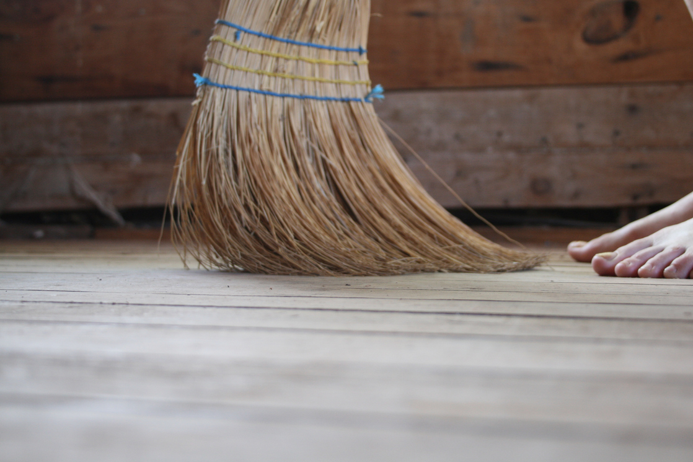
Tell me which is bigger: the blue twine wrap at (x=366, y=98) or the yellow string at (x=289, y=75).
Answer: The blue twine wrap
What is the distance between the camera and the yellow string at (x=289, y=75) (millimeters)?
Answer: About 807 millimeters
